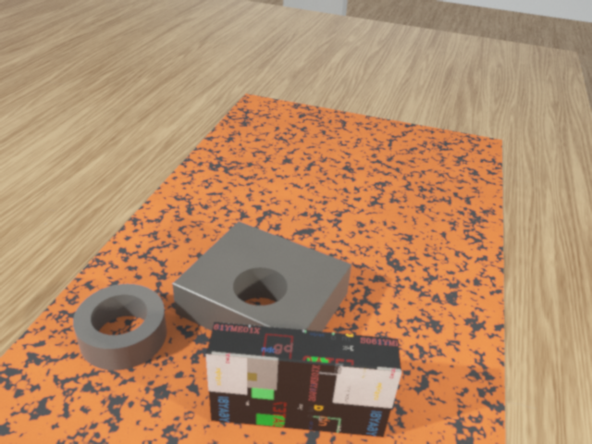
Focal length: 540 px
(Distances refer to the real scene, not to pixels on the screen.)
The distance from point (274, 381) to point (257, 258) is 4.1 inches.
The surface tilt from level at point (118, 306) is 90 deg.
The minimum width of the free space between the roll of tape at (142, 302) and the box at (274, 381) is 1.8 inches.
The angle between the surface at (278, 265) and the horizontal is 1 deg.
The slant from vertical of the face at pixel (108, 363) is 0 deg.
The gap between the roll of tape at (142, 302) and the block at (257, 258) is 0.3 inches.
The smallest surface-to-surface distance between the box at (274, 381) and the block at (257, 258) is 0.7 inches.
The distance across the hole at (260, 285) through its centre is 1.3 inches.
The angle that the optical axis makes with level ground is 37 deg.
